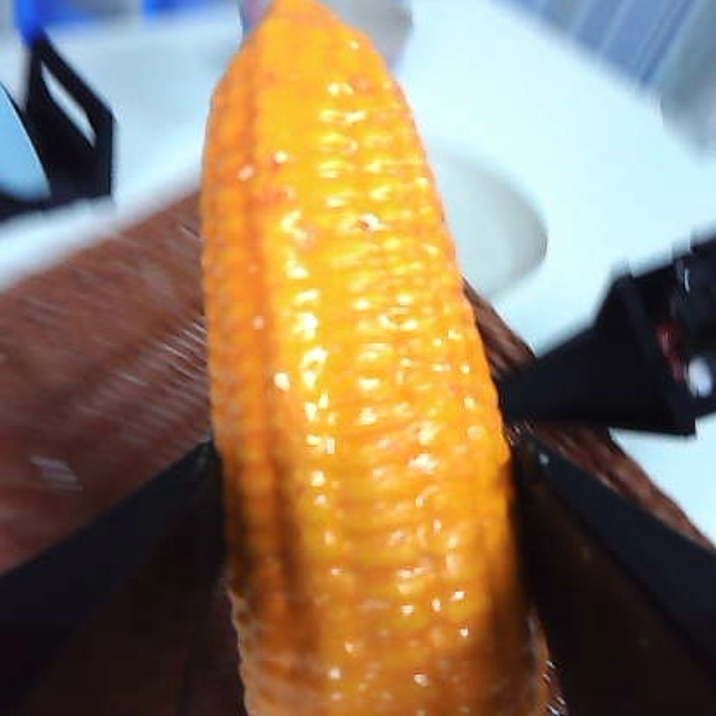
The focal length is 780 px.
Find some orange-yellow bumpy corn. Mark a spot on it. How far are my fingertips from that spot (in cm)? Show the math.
Where the fingertips would meet: at (371, 461), depth: about 13.3 cm
Orange-yellow bumpy corn: at (351, 373), depth: about 10.9 cm
Ahead = object depth - fingertip depth = 10.9 - 13.3 = -2.4 cm
Right of the fingertips: about -0.3 cm
Down from the fingertips: about -1.7 cm
Total distance = sqrt(ahead^2 + right^2 + down^2) = sqrt((-2.4)^2 + (-0.3)^2 + (-1.7)^2) = 3.0 cm
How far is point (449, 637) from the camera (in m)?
0.10
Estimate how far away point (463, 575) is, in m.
0.11
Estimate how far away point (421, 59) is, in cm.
90.7
